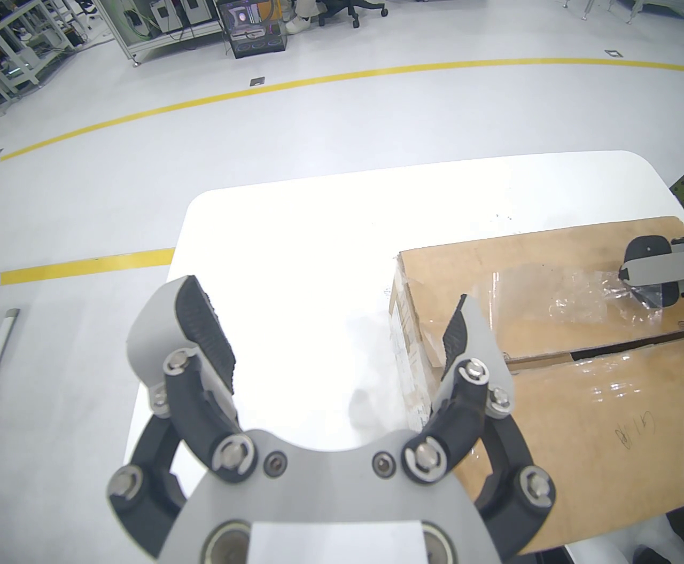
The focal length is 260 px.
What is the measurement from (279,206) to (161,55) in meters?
3.194

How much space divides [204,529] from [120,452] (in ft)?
4.206

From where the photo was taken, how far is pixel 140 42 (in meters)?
2.173

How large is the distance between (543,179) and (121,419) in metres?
1.515

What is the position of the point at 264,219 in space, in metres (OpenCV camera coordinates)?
(-0.136, -0.128, 0.508)

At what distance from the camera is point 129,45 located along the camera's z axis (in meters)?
2.177

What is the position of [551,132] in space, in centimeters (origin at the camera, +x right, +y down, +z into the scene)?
(126.5, -87.7, 138.0)

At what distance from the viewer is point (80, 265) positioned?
1307 millimetres

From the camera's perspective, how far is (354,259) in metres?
0.445

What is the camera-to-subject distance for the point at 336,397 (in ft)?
1.159

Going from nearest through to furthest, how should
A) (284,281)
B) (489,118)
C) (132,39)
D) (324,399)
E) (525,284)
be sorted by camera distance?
(525,284) → (324,399) → (284,281) → (489,118) → (132,39)

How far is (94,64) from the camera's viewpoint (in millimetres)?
2510

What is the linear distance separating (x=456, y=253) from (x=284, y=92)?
6.866 feet

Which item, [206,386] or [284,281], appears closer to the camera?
[206,386]

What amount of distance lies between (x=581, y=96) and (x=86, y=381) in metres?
3.191

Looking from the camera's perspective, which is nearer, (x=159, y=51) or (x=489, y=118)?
(x=489, y=118)

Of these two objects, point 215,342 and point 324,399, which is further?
point 324,399

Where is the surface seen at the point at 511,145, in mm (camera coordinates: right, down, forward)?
(991, -770, 1360)

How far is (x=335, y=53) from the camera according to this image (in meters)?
1.949

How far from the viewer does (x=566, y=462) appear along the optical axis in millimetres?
170

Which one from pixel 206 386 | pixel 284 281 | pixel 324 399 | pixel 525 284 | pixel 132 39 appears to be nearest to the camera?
pixel 206 386

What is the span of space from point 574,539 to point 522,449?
0.599ft

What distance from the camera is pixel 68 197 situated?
156.2cm
